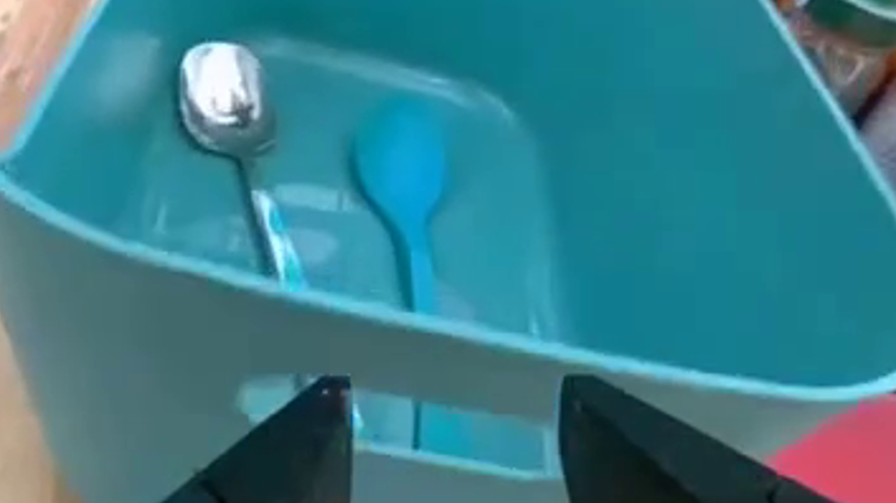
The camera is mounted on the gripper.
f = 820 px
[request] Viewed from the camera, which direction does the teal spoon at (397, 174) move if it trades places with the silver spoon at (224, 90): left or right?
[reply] Left.
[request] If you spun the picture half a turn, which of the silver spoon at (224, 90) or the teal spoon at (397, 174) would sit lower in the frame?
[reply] The silver spoon.
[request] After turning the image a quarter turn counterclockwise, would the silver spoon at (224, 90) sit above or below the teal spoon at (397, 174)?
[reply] Below.
